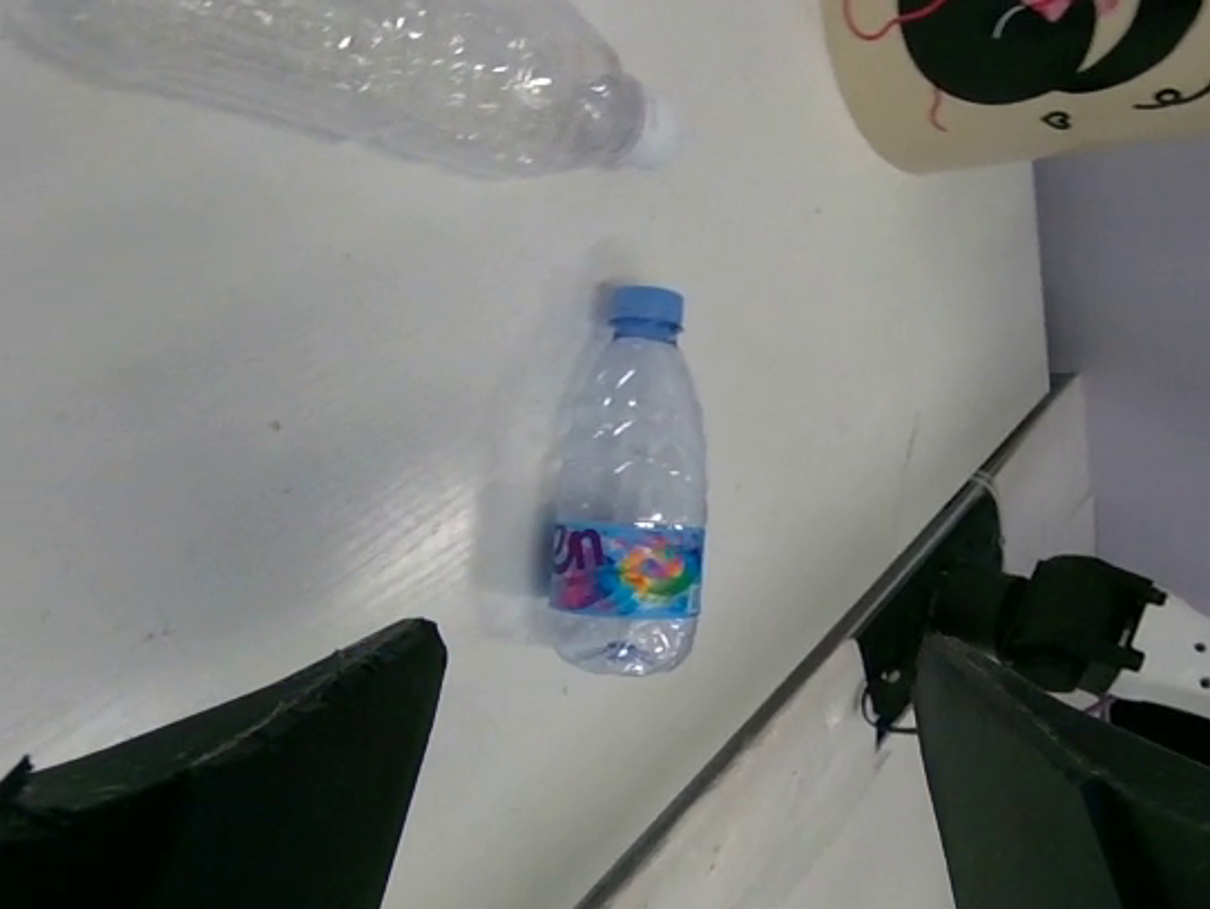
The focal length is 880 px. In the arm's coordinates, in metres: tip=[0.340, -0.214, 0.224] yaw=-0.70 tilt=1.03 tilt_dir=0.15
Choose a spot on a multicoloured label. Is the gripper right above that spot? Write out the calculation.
Multicoloured label: at (612, 570)
Spot straight below the gripper: (231, 515)
Offset right in the image ≈ 0.124 m
Offset up in the image ≈ -0.030 m
Image right, in the arm's axes = (cos(yaw), sin(yaw)) = (cos(-0.70), sin(-0.70)) = (0.765, -0.644)
Image up, in the arm's axes = (-sin(yaw), cos(yaw)) = (0.644, 0.765)
Move = offset right × image right + offset up × image up = 0.124 × (0.765, -0.644) + (-0.030) × (0.644, 0.765) = (0.076, -0.103) m
Goal = tip + move = (0.340, -0.214) + (0.076, -0.103) = (0.416, -0.317) m
Distance to move = √(0.076² + (-0.103)²) = 0.128 m
Lined up (within 0.02 m)? 0.128 ≥ 0.02, so no
